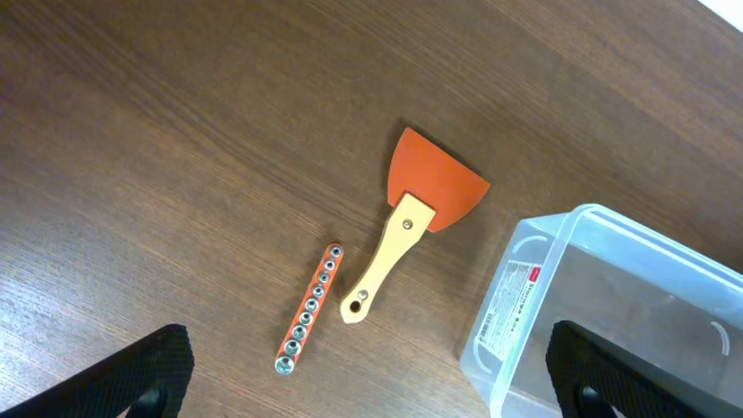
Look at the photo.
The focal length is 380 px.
**Question:** When the container at (592, 271) is moved to the orange scraper at (437, 189), does it go right or left in the photo?
**Answer:** Left.

**Question:** Should the robot shift its gripper right or left to close the space between the gripper and the white label at (502, 326)?
**Answer:** Right.

**Question:** Which way along the image's horizontal axis does the container at (592, 271) need to go to meet the wooden handle at (411, 216)? Reply with left or right.
**Answer:** Left.

**Question:** The container at (592, 271) stays where it is. Does the orange scraper at (437, 189) need to move up or down in the image to get there?
**Answer:** Down.

